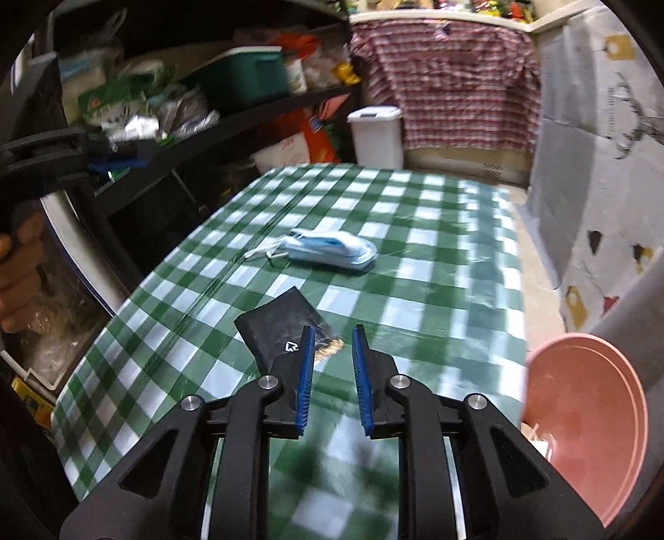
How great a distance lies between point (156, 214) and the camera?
446 mm

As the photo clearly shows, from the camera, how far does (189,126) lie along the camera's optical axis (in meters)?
0.387

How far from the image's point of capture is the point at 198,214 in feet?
1.815

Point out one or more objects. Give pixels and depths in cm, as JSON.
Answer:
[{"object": "black wrapper", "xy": [278, 327], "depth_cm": 22.2}, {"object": "checked desk", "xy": [436, 258], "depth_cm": 25.7}, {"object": "blue face mask", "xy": [332, 249], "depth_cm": 25.0}]

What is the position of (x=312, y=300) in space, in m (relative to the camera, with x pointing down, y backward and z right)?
(0.026, -0.243, -0.019)

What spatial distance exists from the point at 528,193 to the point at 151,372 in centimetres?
128.5

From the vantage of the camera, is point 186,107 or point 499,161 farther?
point 499,161

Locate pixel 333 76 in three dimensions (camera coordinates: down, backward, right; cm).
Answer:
(-86.7, -88.3, 0.5)

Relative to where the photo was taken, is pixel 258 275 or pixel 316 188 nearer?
pixel 258 275

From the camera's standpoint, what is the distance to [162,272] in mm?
320

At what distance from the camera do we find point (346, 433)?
147 millimetres

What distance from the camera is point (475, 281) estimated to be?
0.729ft

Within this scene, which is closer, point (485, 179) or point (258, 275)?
point (258, 275)

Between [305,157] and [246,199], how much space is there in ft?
1.327

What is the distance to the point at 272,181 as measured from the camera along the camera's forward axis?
1.580 feet

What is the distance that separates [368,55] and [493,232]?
1.019 meters

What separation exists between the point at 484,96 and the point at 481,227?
0.925 m

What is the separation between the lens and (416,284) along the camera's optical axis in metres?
0.236
